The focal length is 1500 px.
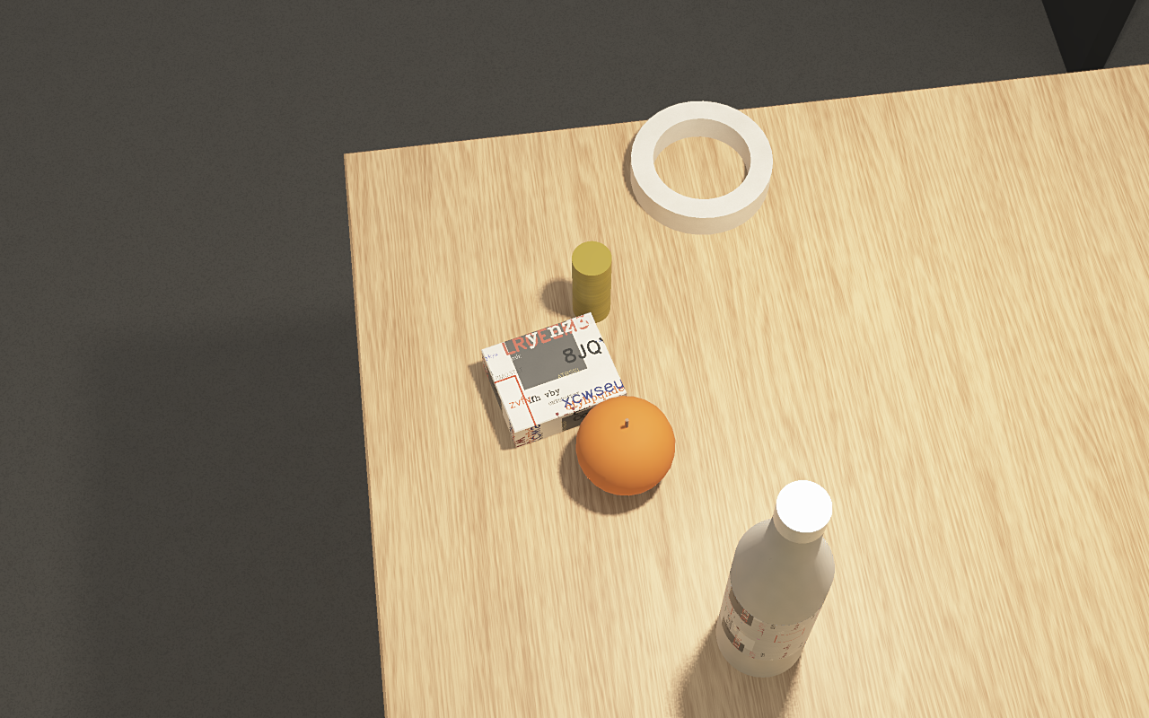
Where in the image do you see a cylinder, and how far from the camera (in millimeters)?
[592, 280], 1066 millimeters

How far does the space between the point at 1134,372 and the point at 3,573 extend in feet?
4.673

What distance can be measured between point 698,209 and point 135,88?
54.71 inches

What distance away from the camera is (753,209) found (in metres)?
1.157

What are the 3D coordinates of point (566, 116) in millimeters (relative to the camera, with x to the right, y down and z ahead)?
(-11, -363, 2236)

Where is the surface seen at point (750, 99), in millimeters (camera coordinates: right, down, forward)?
(265, -390, 2248)

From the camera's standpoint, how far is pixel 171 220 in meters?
2.156

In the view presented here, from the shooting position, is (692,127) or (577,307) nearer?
(577,307)

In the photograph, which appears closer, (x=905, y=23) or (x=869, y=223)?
(x=869, y=223)

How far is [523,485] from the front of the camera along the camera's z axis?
41.85 inches

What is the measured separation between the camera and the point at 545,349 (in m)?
1.082

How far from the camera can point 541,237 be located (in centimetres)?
115.8

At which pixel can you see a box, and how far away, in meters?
[551,378], 1.071 meters

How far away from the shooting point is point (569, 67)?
2278 millimetres

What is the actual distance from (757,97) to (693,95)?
0.096 metres

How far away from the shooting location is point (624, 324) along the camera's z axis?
112.2cm

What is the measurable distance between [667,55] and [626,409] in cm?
136.6

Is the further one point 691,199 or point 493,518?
point 691,199

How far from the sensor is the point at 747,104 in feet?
7.361
